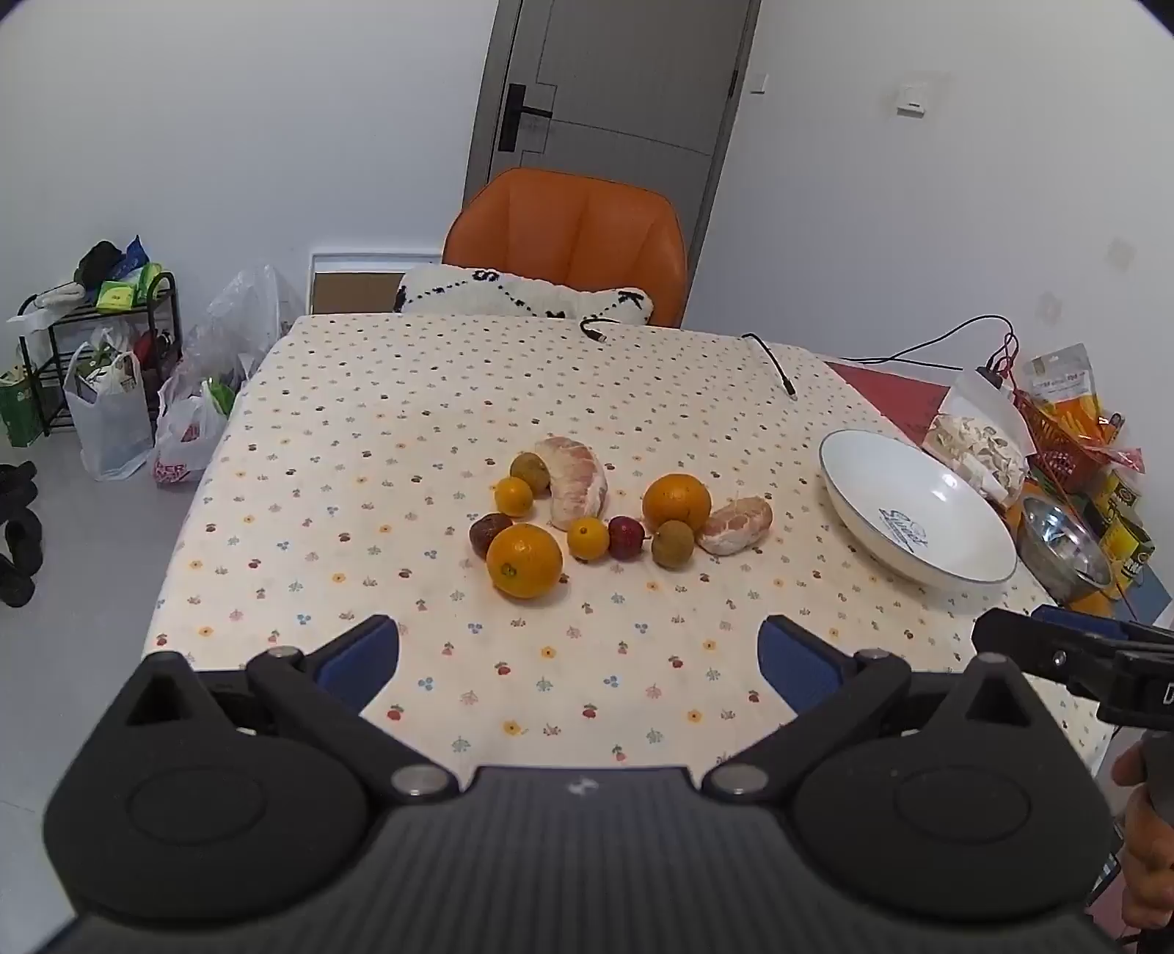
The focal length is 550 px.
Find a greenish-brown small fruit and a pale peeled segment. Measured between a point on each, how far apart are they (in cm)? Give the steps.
Greenish-brown small fruit: pixel (674, 538), depth ≈ 32.6 cm
Pale peeled segment: pixel (577, 472), depth ≈ 36.9 cm
Offset in the image plane ≈ 7.2 cm
Depth offset = 36.9 - 32.6 = 4.3 cm
Distance = √(offset in the image plane² + depth offset²) = √(7.2² + 4.3²) = 8.4 cm
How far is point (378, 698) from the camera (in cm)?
22.5
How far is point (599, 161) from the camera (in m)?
1.608
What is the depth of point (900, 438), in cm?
57.9
